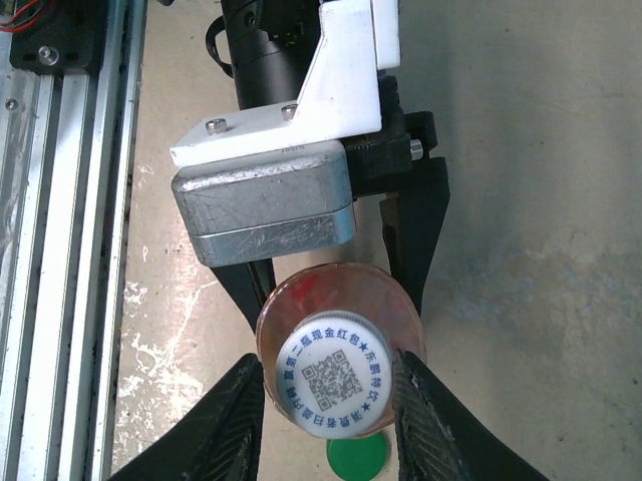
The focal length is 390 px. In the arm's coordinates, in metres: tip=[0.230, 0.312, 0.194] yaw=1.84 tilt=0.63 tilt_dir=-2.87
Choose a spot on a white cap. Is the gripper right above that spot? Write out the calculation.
White cap: pixel (330, 378)
Where the gripper would land: (327, 371)
Error right in the image ≈ 0.000 m
Error up in the image ≈ -0.002 m
Image right, in the arm's axes = (cos(yaw), sin(yaw)) = (cos(1.84), sin(1.84)) = (-0.266, 0.964)
Image up, in the arm's axes = (-sin(yaw), cos(yaw)) = (-0.964, -0.266)
Move = error right * image right + error up * image up = 0.000 * (-0.266, 0.964) + (-0.002) * (-0.964, -0.266) = (0.002, 0.001) m
New position = tip + move = (0.230, 0.312) + (0.002, 0.001) = (0.232, 0.313) m
Length of the move = sqrt(0.002^2 + 0.001^2) = 0.002 m
Lined up (within 0.02 m)? 0.002 < 0.02, so yes
